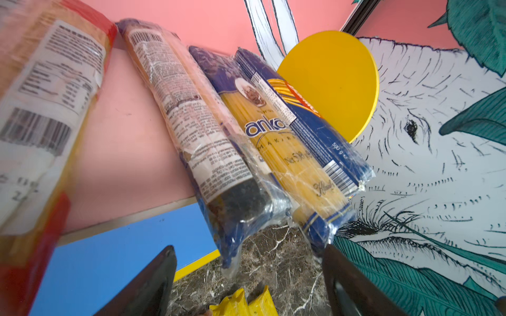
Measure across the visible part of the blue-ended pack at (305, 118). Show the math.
Real size ≈ 24.7 cm
Edges: (251, 52), (364, 189)
Apparent size = √((364 - 251)² + (189 - 52)²) = 178 px
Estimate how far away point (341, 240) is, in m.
0.66
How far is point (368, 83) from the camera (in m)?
0.25
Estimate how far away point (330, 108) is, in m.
0.29
